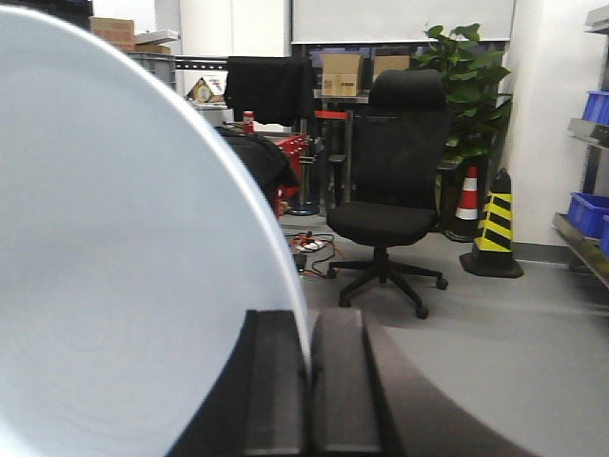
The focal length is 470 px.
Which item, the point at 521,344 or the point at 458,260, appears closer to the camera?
the point at 521,344

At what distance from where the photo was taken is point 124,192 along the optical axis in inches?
5.32

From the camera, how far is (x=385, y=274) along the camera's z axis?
244.5 centimetres

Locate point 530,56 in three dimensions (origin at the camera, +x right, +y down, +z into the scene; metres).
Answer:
(1.268, -0.881, 2.674)

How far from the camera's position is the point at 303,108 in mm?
2600

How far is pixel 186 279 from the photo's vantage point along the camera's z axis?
0.135 metres

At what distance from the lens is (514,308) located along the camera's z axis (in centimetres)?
234.1

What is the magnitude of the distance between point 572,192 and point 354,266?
1234 millimetres

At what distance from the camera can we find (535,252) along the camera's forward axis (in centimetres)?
285.0

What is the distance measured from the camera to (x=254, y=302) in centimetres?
12.2

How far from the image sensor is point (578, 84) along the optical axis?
8.376ft

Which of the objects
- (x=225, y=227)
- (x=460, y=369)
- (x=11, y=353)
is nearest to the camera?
(x=225, y=227)

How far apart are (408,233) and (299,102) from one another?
0.990 meters

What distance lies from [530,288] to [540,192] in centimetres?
57.9

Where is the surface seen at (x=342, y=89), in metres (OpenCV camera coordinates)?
(0.262, -0.878, 3.363)

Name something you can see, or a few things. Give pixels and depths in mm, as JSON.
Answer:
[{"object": "plate", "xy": [125, 268], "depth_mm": 144}]

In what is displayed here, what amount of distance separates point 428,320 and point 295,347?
227.4 centimetres

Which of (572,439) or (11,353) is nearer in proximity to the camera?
(11,353)
